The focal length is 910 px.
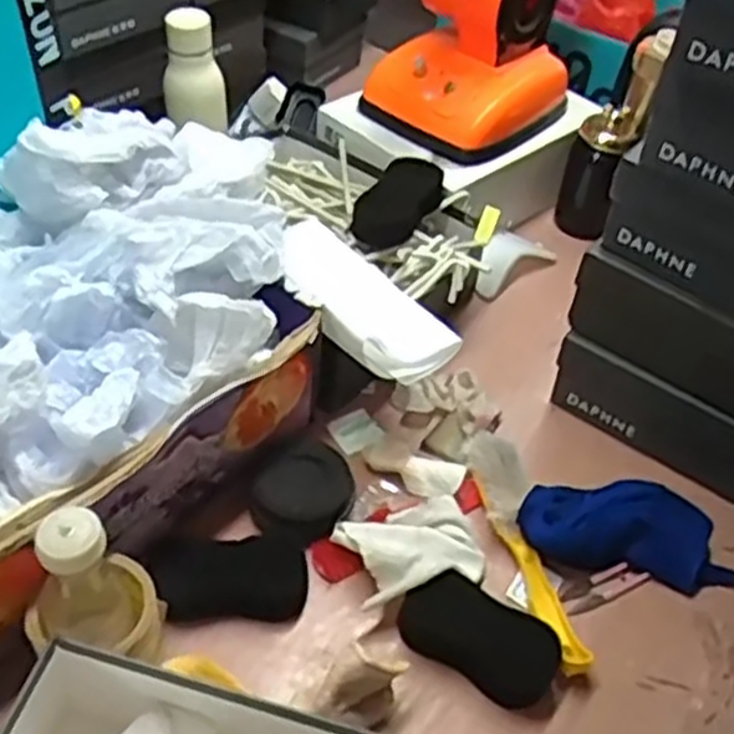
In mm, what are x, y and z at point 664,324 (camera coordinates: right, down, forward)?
(260, -38, 793)

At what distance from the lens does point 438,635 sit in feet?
2.342

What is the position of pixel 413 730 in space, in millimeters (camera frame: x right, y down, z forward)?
(35, 271, 681)

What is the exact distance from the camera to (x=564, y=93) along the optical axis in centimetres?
110.1

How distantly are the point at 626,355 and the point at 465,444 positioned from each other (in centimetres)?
16.9

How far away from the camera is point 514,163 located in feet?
3.431

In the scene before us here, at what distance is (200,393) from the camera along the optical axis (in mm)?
712

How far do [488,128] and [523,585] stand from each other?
1.700ft

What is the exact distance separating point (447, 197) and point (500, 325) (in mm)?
153

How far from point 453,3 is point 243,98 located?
33.8 cm

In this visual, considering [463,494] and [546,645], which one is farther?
[463,494]

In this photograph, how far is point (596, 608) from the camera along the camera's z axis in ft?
2.491

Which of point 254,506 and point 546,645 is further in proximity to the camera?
point 254,506

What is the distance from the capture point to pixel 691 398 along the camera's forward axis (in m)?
0.816

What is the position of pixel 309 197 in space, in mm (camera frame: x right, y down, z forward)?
(-62, -183, 980)

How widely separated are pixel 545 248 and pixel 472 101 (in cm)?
20.0

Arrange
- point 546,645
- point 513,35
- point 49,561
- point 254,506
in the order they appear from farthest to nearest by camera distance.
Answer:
point 513,35 > point 254,506 > point 546,645 > point 49,561

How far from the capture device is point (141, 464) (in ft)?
2.181

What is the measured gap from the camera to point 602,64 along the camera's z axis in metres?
1.190

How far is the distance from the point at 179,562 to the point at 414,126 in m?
0.551

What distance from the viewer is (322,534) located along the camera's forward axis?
76.5 cm

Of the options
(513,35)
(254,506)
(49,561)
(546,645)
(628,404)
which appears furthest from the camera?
(513,35)
